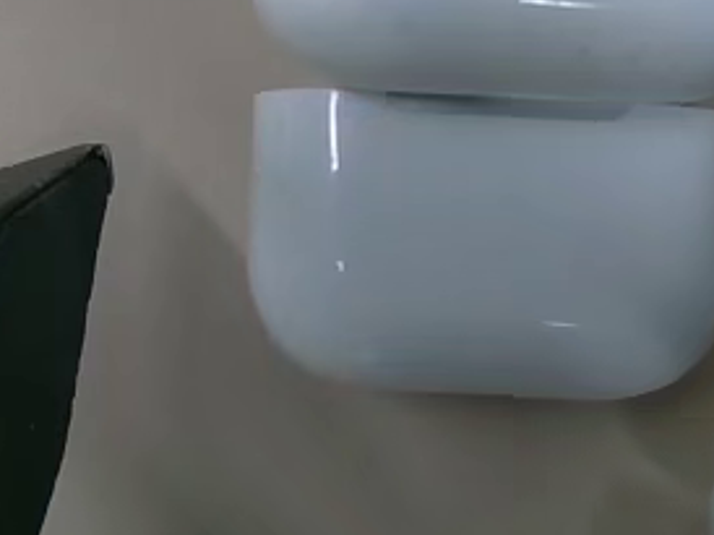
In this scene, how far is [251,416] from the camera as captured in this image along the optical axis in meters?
0.106

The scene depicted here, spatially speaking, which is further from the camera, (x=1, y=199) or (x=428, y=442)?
(x=428, y=442)

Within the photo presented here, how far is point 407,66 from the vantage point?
86mm

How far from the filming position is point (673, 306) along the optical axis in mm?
93

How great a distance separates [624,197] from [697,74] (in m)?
0.012

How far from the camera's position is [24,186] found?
82 millimetres

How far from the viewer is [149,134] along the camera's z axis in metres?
0.109

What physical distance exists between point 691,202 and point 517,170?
0.016 m

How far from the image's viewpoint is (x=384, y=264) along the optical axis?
0.301 feet

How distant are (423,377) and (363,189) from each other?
0.059 feet

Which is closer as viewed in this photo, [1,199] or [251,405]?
[1,199]

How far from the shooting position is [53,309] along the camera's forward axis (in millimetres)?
83

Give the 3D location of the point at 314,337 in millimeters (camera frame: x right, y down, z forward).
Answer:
(-4, 6, 94)

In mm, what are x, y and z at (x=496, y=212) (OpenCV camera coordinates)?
(12, -5, 91)

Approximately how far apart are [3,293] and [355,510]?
48 millimetres

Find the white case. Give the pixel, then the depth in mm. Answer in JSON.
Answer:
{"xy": [501, 139], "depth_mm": 90}

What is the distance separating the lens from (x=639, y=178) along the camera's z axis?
9.1cm
